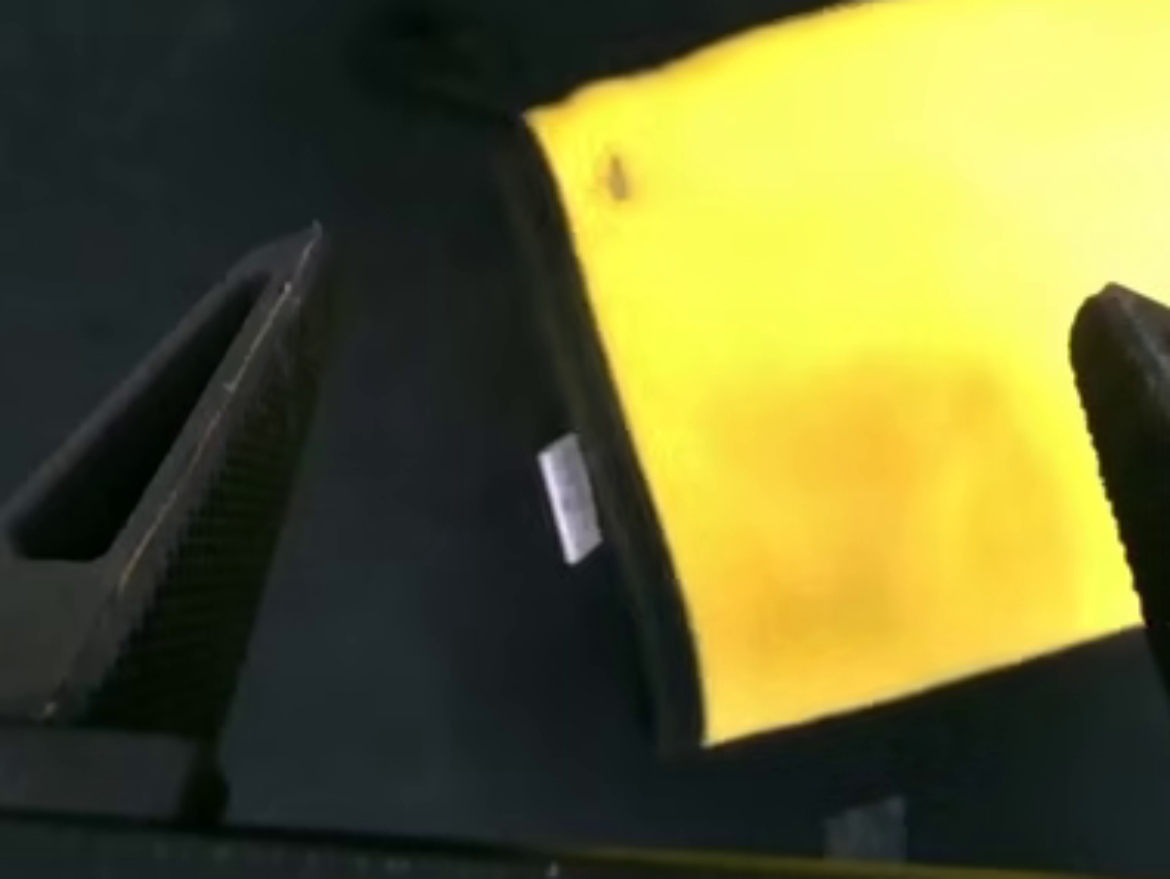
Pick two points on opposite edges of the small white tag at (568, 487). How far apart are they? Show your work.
True size ≈ 2.5 cm
Opposite edges: (556, 440), (586, 557)
Size in the image = √((586 − 556)² + (557 − 440)²) = 121 px
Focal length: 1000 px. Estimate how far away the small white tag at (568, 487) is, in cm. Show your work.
Distance = focal length × true size / size in the image = 1000 × 2.5 / 121 = 20.7 cm
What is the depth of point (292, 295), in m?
0.107
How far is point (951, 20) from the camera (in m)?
0.199
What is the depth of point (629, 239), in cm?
18.7
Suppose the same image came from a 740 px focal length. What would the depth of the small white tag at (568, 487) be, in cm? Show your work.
Distance = focal length × true size / size in the image = 740 × 2.5 / 121 = 15.3 cm
